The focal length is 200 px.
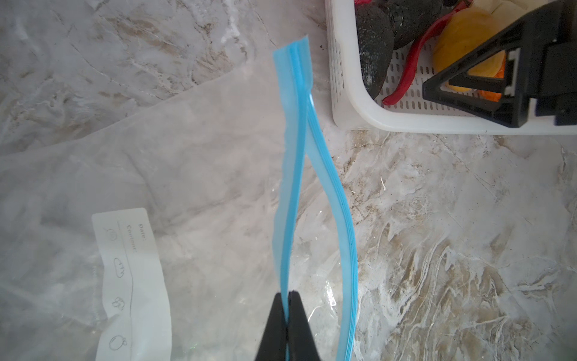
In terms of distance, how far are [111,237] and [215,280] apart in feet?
0.355

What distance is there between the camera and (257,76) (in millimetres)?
239

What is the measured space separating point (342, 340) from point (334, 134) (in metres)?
0.228

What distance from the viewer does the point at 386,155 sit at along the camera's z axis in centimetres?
26.7

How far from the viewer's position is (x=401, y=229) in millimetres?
263

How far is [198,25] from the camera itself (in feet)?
0.754

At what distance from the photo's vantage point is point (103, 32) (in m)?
0.210

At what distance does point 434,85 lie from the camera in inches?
7.44

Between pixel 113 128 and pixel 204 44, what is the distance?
129 millimetres

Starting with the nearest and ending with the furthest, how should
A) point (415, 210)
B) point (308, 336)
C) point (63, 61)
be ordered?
point (308, 336) < point (63, 61) < point (415, 210)

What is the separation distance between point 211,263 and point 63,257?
0.432 ft

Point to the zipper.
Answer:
(289,187)

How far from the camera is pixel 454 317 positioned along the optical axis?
0.883 ft

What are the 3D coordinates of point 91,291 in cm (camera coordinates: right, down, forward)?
(-18.2, 8.8, 19.1)

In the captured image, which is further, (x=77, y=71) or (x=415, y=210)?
(x=415, y=210)

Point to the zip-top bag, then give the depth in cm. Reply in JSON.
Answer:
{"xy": [187, 149], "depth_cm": 21.7}

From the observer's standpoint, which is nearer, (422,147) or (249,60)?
(249,60)

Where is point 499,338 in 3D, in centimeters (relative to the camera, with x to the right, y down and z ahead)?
(29.9, 19.1, 28.2)

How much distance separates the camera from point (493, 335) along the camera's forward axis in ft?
0.918
